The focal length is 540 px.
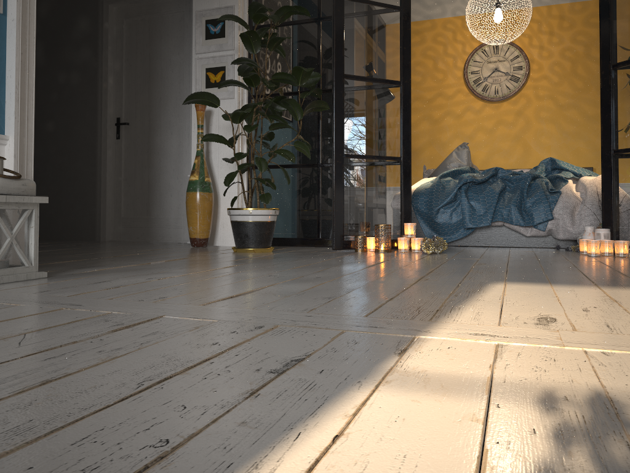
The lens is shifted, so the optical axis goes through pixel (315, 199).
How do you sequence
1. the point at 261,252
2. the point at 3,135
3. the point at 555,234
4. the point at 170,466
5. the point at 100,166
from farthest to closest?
the point at 100,166 > the point at 555,234 > the point at 261,252 > the point at 3,135 > the point at 170,466

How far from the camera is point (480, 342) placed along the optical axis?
1.09m

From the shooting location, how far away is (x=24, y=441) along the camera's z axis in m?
0.61

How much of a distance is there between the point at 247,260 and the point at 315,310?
1644 mm

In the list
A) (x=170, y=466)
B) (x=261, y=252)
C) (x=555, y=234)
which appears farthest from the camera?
(x=555, y=234)

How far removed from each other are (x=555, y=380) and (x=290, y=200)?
11.6 ft

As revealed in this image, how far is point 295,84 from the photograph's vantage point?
387 centimetres

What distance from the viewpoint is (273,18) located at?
3.63 meters

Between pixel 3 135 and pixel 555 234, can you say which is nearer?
pixel 3 135

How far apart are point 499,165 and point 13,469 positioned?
20.7ft

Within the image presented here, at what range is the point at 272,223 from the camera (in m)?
3.66

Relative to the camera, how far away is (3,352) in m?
1.00

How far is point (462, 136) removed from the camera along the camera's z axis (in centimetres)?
647

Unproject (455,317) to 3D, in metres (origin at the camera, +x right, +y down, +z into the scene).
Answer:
(0.35, 0.29, 1.35)

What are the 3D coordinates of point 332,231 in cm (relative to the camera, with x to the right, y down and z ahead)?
(12, 22, 372)

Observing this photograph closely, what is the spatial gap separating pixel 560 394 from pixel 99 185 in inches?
196

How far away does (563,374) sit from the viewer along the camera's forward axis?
87cm

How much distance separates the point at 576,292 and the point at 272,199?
2.89m

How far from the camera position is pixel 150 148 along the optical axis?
16.6 feet

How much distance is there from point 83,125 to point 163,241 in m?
1.39

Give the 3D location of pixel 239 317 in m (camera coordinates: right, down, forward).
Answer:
(-0.19, 0.29, 1.34)

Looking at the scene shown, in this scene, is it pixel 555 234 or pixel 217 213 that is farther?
pixel 217 213

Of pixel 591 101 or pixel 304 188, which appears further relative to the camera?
pixel 591 101
